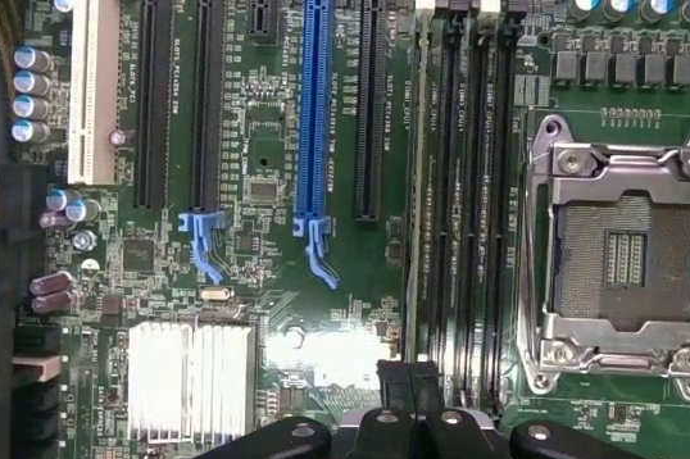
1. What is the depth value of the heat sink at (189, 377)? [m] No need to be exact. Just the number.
0.18
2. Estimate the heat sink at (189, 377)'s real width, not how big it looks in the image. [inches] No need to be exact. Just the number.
2
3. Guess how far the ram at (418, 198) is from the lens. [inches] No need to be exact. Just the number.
7
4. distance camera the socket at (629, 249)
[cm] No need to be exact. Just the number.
18
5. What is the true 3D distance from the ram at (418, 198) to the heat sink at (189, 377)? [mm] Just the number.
107
